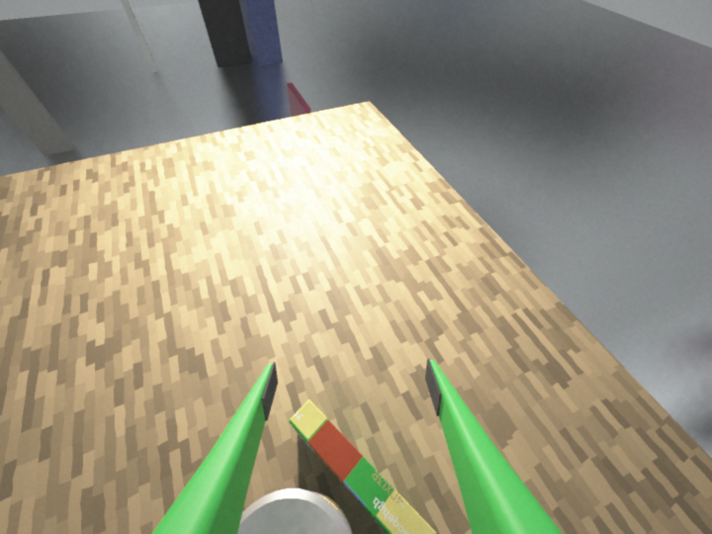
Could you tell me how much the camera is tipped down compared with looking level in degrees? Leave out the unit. 54
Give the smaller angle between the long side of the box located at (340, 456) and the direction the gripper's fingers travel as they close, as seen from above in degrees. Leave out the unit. 44
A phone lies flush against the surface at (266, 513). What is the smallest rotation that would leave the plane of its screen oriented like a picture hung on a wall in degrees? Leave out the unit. 90
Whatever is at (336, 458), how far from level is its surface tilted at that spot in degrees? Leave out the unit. 0
